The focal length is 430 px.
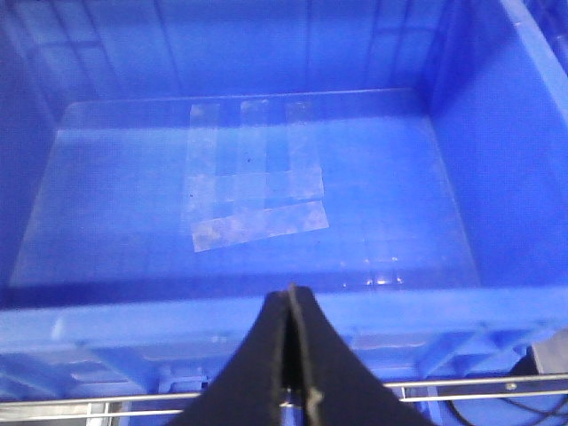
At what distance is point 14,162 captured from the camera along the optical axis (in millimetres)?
380

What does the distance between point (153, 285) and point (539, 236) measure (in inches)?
11.53

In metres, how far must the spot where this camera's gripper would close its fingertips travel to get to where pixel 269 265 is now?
0.26

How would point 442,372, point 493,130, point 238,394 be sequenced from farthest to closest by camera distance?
1. point 493,130
2. point 442,372
3. point 238,394

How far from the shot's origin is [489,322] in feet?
0.63

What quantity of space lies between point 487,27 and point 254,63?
0.705 ft

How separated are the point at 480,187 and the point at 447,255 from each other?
0.215 ft

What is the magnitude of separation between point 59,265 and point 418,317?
311 millimetres

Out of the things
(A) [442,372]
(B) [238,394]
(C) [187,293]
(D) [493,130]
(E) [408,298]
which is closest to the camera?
(B) [238,394]

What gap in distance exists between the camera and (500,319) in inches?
7.57

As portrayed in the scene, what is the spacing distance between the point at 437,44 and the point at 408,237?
0.622ft

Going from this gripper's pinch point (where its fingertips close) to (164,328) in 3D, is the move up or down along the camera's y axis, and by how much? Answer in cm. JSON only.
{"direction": "down", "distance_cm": 2.4}

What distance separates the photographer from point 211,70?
44.6 centimetres

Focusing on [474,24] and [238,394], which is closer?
[238,394]

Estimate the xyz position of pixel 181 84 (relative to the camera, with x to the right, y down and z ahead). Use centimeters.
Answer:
(-11.2, -12.6, 46.0)

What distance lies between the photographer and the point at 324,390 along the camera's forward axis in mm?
70

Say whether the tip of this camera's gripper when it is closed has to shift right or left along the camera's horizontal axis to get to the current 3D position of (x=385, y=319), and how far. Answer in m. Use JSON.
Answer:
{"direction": "right", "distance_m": 0.043}

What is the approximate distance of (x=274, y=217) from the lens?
401 mm

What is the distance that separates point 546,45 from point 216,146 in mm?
291

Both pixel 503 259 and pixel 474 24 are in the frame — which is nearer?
pixel 503 259

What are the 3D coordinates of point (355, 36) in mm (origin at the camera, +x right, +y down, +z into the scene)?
(66, -161, 421)

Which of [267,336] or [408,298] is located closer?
[267,336]

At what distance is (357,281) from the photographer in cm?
37.3

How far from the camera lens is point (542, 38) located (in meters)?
0.29

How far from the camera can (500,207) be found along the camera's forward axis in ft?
1.08

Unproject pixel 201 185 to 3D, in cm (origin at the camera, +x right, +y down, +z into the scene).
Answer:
(-8.3, -1.7, 41.8)

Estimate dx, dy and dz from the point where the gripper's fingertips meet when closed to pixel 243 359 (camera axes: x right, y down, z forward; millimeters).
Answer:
(-9, -3, -36)
